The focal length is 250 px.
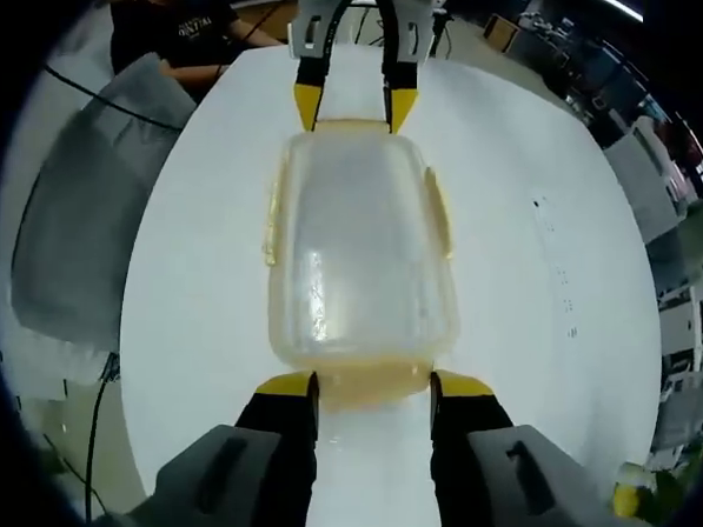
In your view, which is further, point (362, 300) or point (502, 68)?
point (502, 68)

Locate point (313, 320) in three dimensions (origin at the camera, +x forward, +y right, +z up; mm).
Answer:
(171, -27, -40)

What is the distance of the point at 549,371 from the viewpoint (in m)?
0.22

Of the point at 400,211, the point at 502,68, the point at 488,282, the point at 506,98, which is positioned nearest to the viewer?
the point at 400,211

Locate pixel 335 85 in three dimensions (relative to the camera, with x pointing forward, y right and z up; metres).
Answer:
(0.370, -0.036, 0.325)

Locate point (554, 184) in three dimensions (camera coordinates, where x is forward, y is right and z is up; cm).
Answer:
(34.4, 38.5, 15.5)

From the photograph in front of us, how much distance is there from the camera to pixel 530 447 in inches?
1.63

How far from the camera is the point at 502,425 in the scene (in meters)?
0.06

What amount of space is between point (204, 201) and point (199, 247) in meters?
0.06

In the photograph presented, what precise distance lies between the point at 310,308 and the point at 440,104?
436 millimetres

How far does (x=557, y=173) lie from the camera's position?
35.9 centimetres

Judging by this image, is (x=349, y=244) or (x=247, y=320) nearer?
(x=349, y=244)

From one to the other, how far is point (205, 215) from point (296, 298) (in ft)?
0.59

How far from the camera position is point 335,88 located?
36.6 cm

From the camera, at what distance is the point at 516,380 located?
220 mm

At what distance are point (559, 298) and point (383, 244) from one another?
11.24 inches

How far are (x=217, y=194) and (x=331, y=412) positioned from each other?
0.907 ft

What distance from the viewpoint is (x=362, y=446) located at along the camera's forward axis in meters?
0.19

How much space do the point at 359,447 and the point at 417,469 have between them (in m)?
0.07

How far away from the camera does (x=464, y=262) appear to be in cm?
26.5

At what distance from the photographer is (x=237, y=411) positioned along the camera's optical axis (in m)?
0.19

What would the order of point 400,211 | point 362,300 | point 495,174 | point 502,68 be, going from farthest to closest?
1. point 502,68
2. point 495,174
3. point 400,211
4. point 362,300

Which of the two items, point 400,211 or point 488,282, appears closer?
point 400,211
